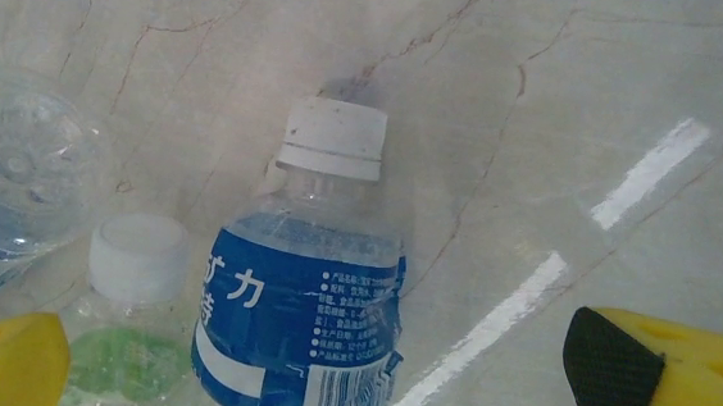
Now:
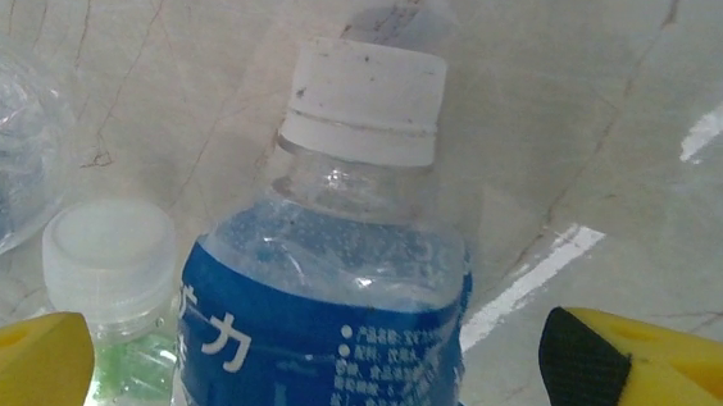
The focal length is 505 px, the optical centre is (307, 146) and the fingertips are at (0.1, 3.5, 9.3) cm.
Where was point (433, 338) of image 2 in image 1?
[379, 285]
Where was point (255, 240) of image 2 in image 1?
[265, 223]
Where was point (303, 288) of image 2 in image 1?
[298, 250]
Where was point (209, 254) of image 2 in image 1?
[233, 234]
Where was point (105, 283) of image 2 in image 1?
[140, 270]
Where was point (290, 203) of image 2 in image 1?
[286, 202]
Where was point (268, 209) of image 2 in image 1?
[271, 206]
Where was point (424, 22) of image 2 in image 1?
[373, 89]
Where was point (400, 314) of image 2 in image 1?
[359, 266]
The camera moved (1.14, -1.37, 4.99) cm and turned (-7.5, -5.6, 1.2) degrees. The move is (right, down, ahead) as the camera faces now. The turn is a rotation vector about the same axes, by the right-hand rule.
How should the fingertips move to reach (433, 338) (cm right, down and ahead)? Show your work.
Same point in image 1: (379, 285)
Lens distortion: small
With the camera's turn undone = (379, 285) rotated by (7.5, 5.6, -1.2) degrees = (430, 216)
Disparity in y = 216 - 338 = -122 px
Pixels from centre = 216 - 146 = 70 px
Depth = (focal length * move down - pixels from centre * move ahead) / disparity = (505 * (-1.37) - 70 * 4.99) / (-122) = (-691.85 - 349.3) / (-122) = -1041.15 / (-122) = 8.5 cm
Right of the camera = (x - centre x) * depth / focal length = (433 - 307) * 8.5 / 505 = 2.1 cm
Down from the camera = (y - centre y) * depth / focal length = (338 - 146) * 8.5 / 505 = 3.2 cm
Offset = (right, down, depth) - fingertips = (2.1, 3.2, 8.5) - (0.1, 3.5, 9.3) = (2.0, -0.3, -0.8) cm
Would closing now pinch that exact spot? maybe
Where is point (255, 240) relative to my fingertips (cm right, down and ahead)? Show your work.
Same point in image 1: (265, 223)
Lens distortion: small
With the camera's turn undone = (265, 223) rotated by (7.5, 5.6, -1.2) degrees = (316, 156)
Disparity in y = 156 - 240 = -84 px
Pixels from centre = 156 - 146 = 10 px
Depth = (focal length * move down - pixels from centre * move ahead) / disparity = (505 * (-1.37) - 10 * 4.99) / (-84) = (-691.85 - 49.9) / (-84) = -741.75 / (-84) = 8.8 cm
Right of the camera = (x - centre x) * depth / focal length = (255 - 307) * 8.8 / 505 = -0.9 cm
Down from the camera = (y - centre y) * depth / focal length = (240 - 146) * 8.8 / 505 = 1.6 cm
Offset = (right, down, depth) - fingertips = (-0.9, 1.6, 8.8) - (0.1, 3.5, 9.3) = (-1.0, -1.9, -0.5) cm
Would closing now pinch that exact spot? no
